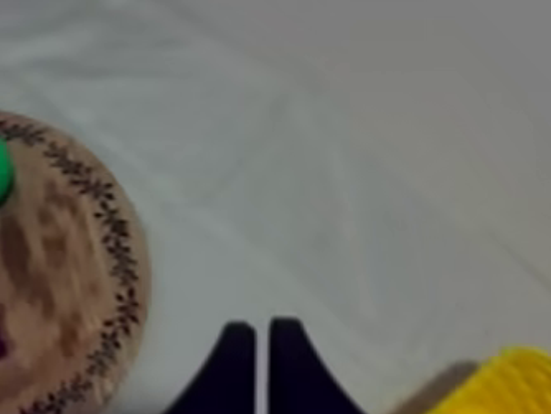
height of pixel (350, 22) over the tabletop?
8.6cm
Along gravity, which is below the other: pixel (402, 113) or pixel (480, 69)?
pixel (402, 113)
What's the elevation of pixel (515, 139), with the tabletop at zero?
9.8cm
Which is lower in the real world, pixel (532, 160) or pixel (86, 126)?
pixel (86, 126)
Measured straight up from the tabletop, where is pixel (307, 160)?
0.0cm
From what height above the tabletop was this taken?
47.1cm
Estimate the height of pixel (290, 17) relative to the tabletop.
4.8cm
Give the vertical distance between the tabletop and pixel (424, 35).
12.3cm
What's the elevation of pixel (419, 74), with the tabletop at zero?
8.7cm
